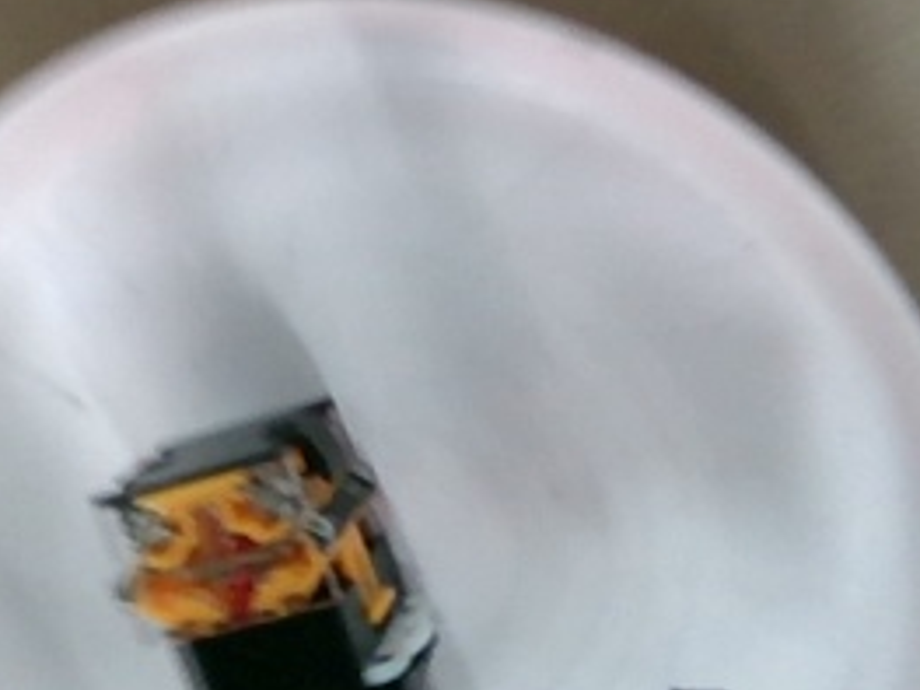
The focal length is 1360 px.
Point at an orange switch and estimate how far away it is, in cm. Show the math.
Position in the image: (281, 628)
Edges: (194, 687), (421, 596)
Span in pixels = sqrt((421 - 194)^2 + (687 - 596)^2) = 245 px
Actual span: about 3.8 cm
Distance from the camera = focal length * actual span / span in pixels = 1360 * 3.8 / 245 = 21.1 cm
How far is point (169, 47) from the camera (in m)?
0.199
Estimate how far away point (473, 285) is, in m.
0.205
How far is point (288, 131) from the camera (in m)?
0.203
